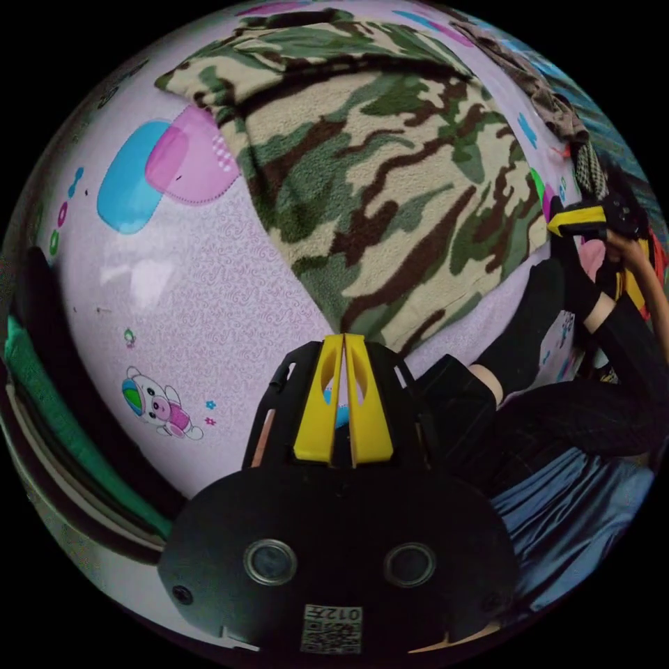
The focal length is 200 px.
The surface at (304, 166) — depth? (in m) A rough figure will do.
0.14
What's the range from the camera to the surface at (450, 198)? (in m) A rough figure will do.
0.17
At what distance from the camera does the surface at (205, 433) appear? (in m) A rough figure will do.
0.24
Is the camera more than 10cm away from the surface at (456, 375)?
yes
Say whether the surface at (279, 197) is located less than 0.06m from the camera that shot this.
no
